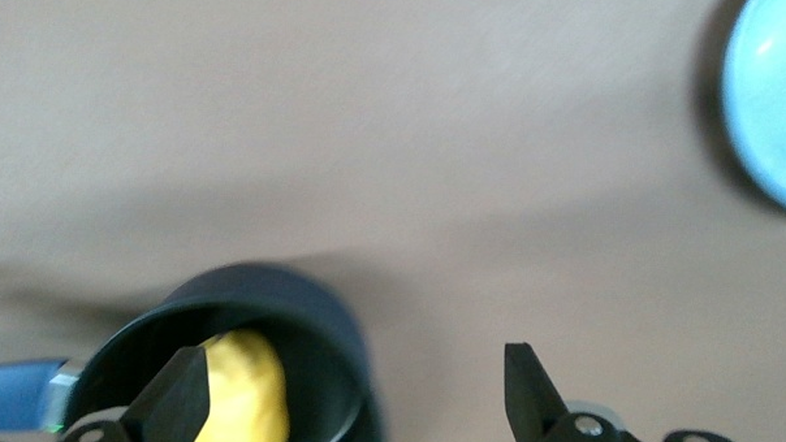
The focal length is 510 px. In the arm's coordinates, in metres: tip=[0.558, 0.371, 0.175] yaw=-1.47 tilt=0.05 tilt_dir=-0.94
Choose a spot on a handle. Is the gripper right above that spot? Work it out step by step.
Handle: pixel (9, 394)
Spot straight below the gripper: (358, 235)
Offset right in the image ~ -0.179 m
Offset up in the image ~ -0.060 m
Image right, in the arm's axes = (cos(yaw), sin(yaw)) = (cos(-1.47), sin(-1.47)) = (0.101, -0.995)
Image up, in the arm's axes = (-sin(yaw), cos(yaw)) = (0.995, 0.101)
Move = offset right * image right + offset up * image up = -0.179 * (0.101, -0.995) + (-0.060) * (0.995, 0.101) = (-0.078, 0.172) m
Target = tip + move = (0.558, 0.371) + (-0.078, 0.172) = (0.480, 0.543) m
Distance to move = sqrt((-0.078)**2 + 0.172**2) = 0.189 m
Lined up (within 0.02 m)? 0.189 >= 0.02, so no
